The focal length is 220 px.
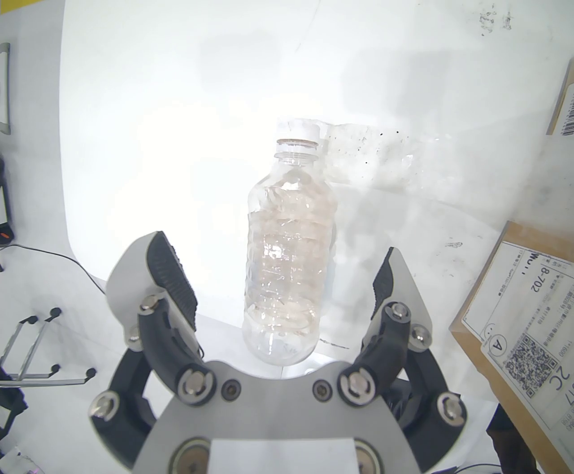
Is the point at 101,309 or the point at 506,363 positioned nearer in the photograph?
the point at 506,363

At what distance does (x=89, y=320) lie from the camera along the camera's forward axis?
1.264m

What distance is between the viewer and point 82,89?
0.212 meters

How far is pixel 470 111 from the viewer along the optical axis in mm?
146

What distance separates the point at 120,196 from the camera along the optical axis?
0.771 ft

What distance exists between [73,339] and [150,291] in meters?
1.966

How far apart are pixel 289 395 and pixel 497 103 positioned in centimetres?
22.7

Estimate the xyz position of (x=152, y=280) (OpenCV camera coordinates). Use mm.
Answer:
(-54, 17, 90)

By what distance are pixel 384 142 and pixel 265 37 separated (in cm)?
12.7

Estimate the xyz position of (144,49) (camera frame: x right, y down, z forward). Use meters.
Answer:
(-0.128, -0.179, 0.187)

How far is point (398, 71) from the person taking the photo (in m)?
0.150

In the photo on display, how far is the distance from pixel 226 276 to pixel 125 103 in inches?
8.06

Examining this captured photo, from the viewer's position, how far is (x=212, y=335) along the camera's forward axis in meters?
1.058

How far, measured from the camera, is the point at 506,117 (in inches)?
5.57

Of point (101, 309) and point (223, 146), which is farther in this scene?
point (101, 309)

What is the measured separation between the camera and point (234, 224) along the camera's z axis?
8.35 inches
